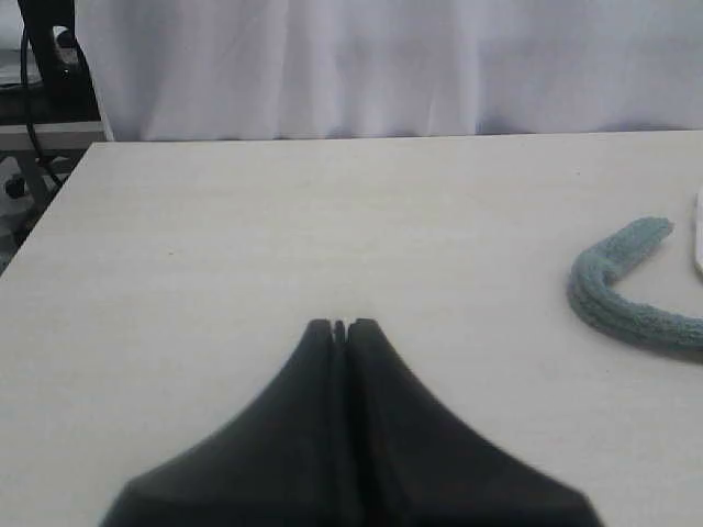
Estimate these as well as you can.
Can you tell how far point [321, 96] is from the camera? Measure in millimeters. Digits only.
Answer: 652
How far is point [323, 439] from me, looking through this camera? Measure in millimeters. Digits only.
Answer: 69
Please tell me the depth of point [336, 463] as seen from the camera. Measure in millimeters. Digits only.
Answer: 65
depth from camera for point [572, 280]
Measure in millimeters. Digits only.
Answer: 433
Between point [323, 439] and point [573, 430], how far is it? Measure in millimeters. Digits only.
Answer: 302
